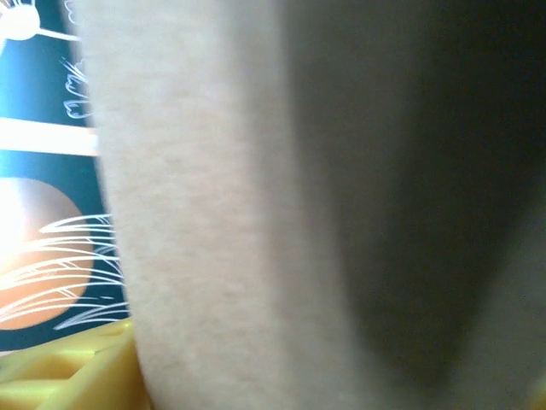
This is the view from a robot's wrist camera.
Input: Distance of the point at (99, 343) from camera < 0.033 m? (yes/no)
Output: no
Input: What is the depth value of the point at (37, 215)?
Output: about 0.508 m
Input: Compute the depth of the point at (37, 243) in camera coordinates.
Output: about 0.511 m
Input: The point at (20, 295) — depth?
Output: about 0.512 m
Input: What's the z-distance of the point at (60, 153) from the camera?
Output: about 0.509 m
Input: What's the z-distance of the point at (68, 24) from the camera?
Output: about 0.496 m
